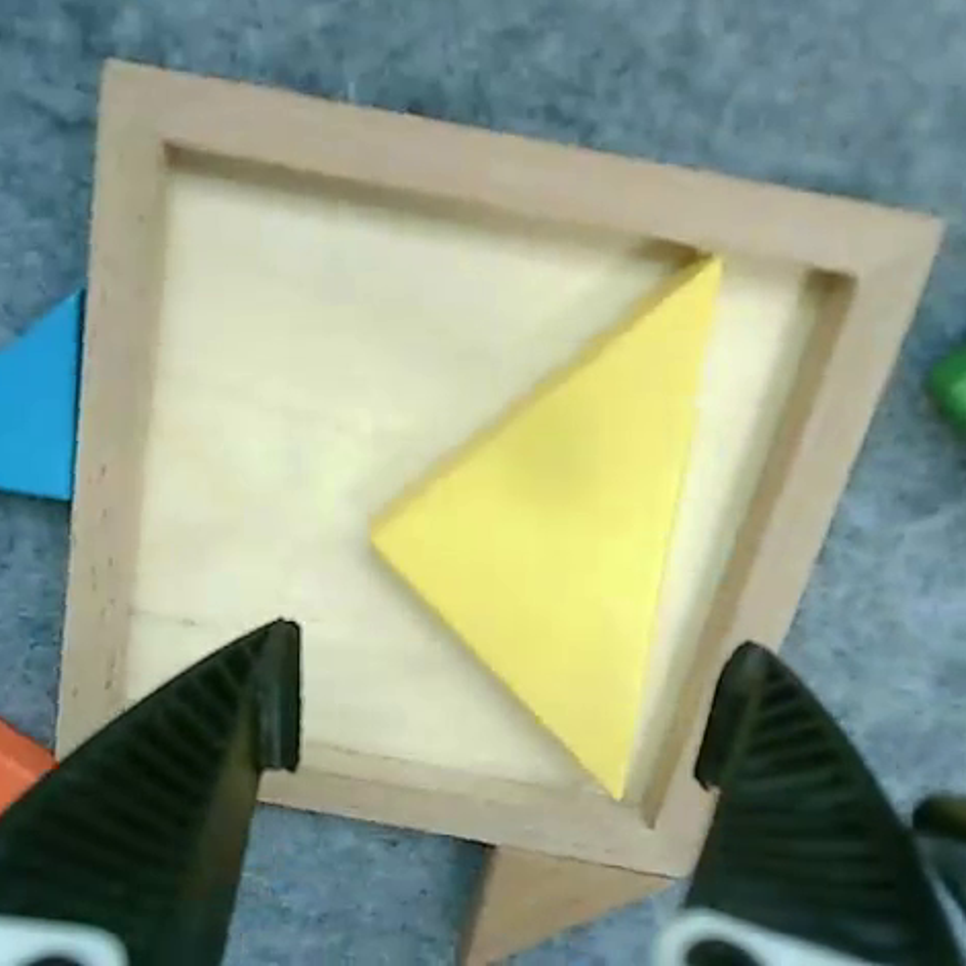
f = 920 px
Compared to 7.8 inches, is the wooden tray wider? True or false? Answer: False.
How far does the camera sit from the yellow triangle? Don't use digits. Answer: Six inches.
